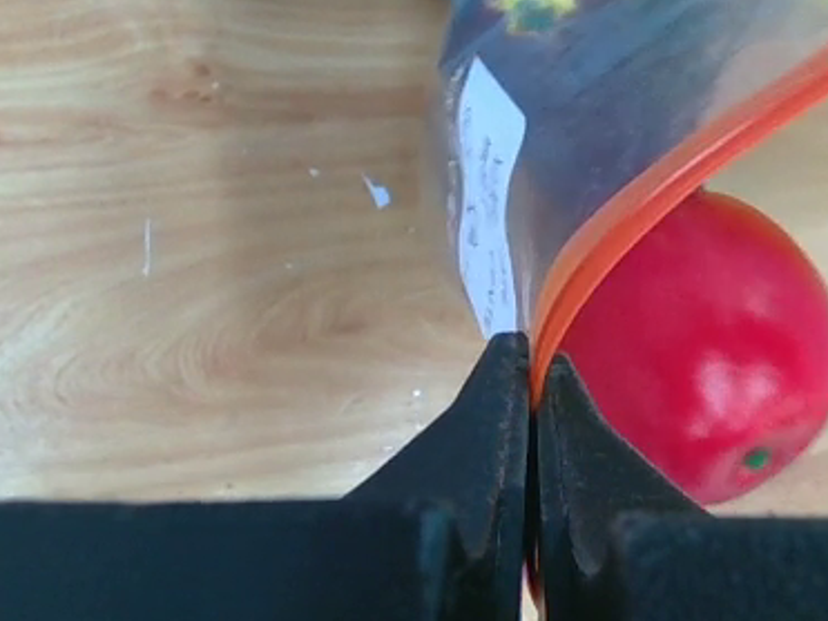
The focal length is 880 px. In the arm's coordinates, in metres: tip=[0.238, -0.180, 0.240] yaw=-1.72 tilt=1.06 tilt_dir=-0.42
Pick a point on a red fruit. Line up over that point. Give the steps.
Red fruit: at (704, 349)
Going straight down, the gripper lands at: (296, 360)
Error right in the image ≈ 0.050 m
Error up in the image ≈ 0.004 m
Image right, in the arm's axes = (cos(yaw), sin(yaw)) = (cos(-1.72), sin(-1.72)) = (-0.149, -0.989)
Image up, in the arm's axes = (-sin(yaw), cos(yaw)) = (0.989, -0.149)
Move = error right · image right + error up · image up = 0.050 · (-0.149, -0.989) + 0.004 · (0.989, -0.149) = (-0.003, -0.050) m
New position = tip + move = (0.238, -0.180) + (-0.003, -0.050) = (0.235, -0.230) m
Length of the move = √((-0.003)² + (-0.050)²) = 0.050 m
Lined up before the move (within 0.02 m)? 0.050 ≥ 0.02, so no
